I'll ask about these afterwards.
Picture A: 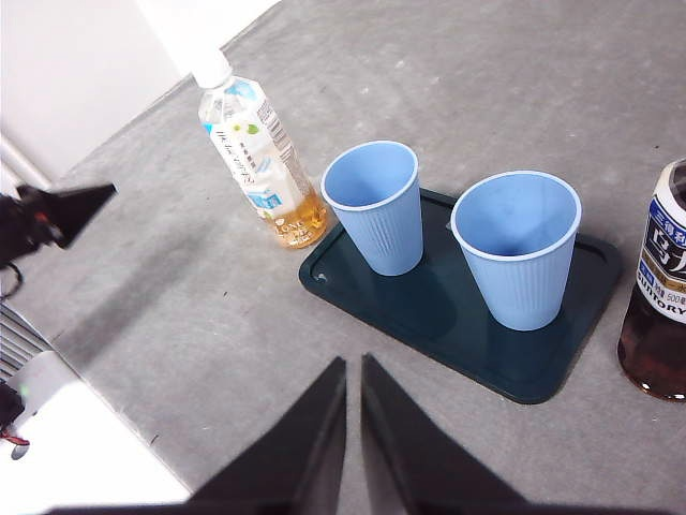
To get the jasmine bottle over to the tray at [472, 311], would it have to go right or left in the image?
right
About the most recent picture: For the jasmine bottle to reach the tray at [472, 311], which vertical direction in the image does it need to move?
down
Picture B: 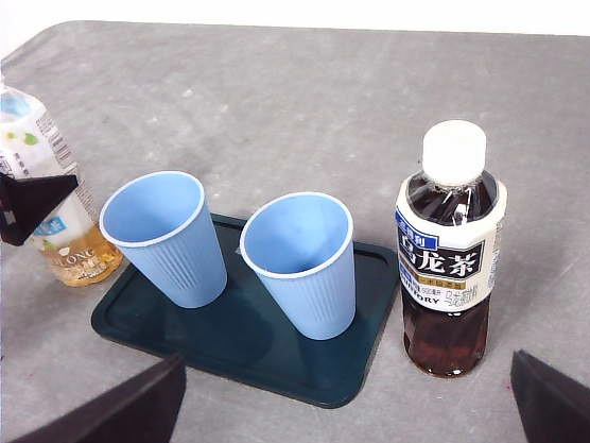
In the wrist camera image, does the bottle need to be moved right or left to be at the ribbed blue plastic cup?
left
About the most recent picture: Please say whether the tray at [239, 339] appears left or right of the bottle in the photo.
left
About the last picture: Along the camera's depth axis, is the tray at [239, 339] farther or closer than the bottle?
farther
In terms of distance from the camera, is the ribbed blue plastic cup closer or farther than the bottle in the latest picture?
farther
